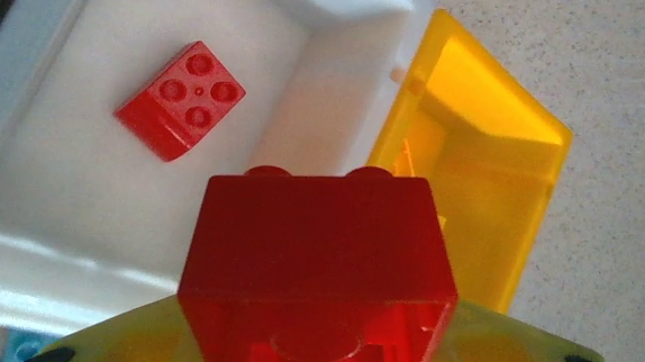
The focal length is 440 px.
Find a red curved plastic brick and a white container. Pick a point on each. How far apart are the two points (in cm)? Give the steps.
Red curved plastic brick: at (317, 291), depth ≈ 5.6 cm
White container: at (72, 224), depth ≈ 18.8 cm
Offset in the image plane ≈ 10.5 cm
Depth offset = 18.8 - 5.6 = 13.2 cm
Total distance = sqrt(offset in the image plane^2 + depth offset^2) = sqrt(10.5^2 + 13.2^2) = 16.9 cm
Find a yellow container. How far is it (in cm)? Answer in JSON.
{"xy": [464, 128], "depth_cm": 26.7}
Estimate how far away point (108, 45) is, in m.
0.186
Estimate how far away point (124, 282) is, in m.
0.182
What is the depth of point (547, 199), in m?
0.229
